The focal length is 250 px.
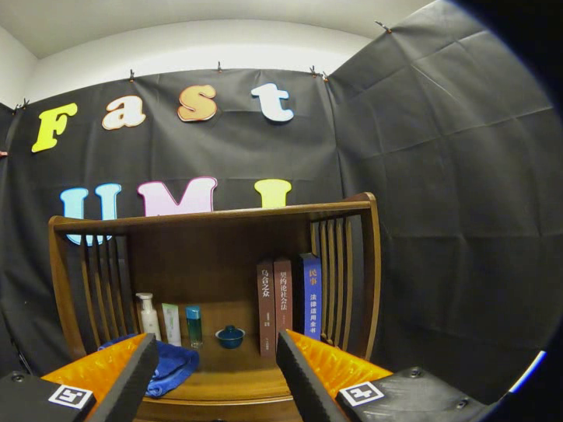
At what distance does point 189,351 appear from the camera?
0.477 m

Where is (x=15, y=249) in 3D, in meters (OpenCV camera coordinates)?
(-1.348, 0.202, 0.751)

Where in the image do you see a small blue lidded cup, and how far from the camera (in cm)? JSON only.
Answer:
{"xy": [229, 336], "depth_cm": 59.9}

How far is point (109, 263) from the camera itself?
1.755 feet

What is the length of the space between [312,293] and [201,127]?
3.549 feet

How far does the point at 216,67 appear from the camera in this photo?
1.356 metres

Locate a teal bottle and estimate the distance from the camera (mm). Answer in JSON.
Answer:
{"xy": [194, 325], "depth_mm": 589}

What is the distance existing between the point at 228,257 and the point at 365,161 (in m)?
0.923

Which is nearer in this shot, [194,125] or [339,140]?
[194,125]

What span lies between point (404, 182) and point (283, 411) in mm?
1052

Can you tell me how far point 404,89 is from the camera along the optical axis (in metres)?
1.001

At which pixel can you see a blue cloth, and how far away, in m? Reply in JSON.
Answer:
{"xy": [173, 367], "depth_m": 0.393}

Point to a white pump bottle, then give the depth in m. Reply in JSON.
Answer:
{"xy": [148, 315], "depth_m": 0.558}

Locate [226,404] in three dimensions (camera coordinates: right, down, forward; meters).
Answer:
(-0.072, 0.415, 0.337)

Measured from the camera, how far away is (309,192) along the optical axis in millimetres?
1286

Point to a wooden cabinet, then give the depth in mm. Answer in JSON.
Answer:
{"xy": [211, 267], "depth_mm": 713}

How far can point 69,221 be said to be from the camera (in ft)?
1.177

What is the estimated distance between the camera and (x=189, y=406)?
319mm

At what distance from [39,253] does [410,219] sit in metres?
1.751

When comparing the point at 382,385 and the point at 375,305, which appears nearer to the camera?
the point at 382,385

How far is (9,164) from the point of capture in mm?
801

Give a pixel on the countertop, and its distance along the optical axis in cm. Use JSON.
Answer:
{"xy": [231, 372], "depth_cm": 46.8}

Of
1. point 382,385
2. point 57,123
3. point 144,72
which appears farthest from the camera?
point 144,72
